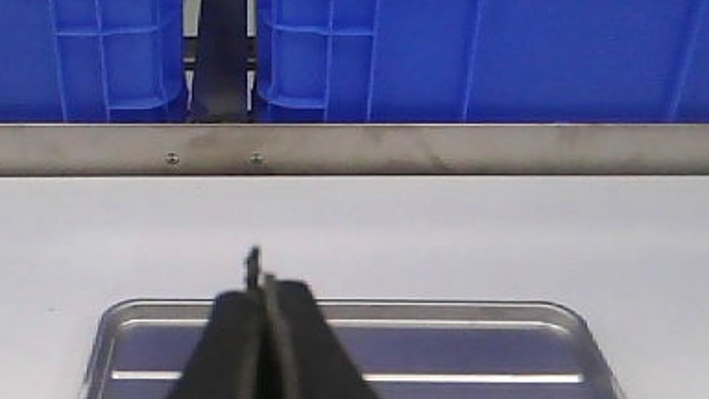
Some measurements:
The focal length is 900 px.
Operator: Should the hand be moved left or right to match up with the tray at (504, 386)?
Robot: right
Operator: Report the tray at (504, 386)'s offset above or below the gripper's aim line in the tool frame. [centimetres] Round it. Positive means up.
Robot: -19
